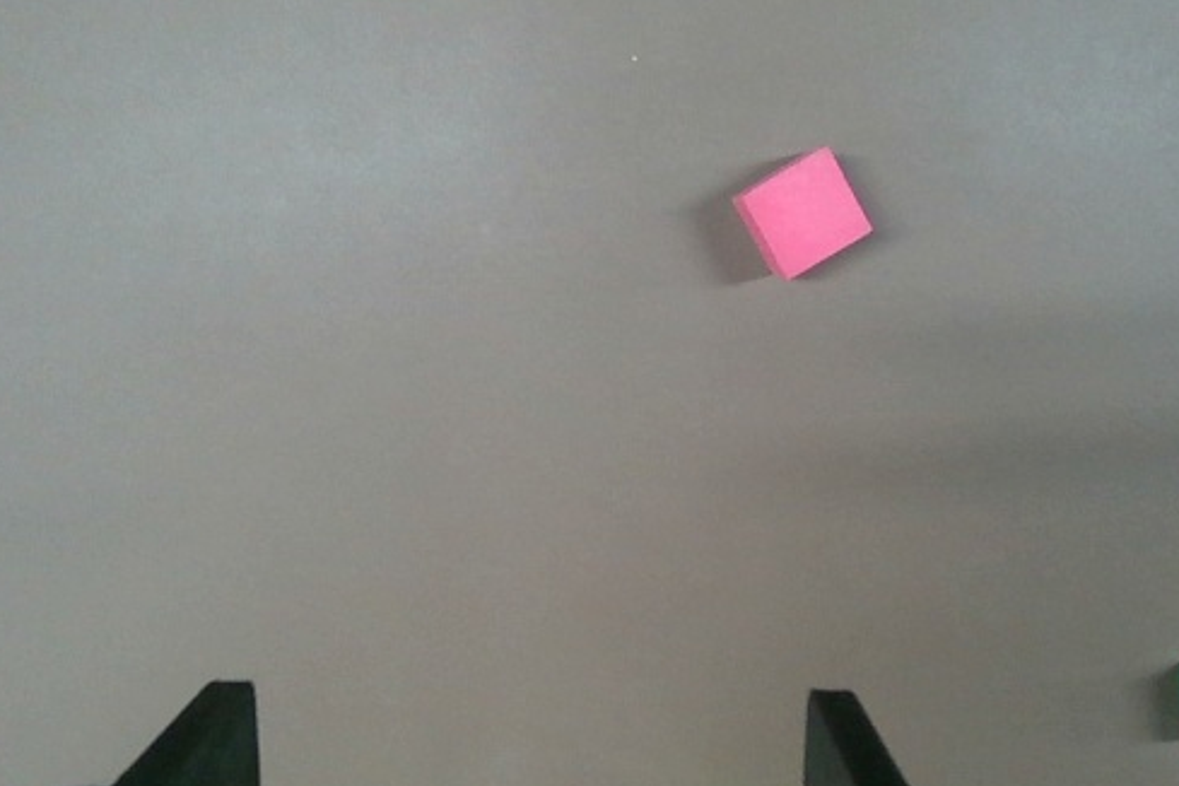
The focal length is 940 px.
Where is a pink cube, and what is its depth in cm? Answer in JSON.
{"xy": [801, 210], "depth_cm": 56.6}
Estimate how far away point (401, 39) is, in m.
0.615
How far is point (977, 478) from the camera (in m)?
0.649
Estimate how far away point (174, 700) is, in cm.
71.1
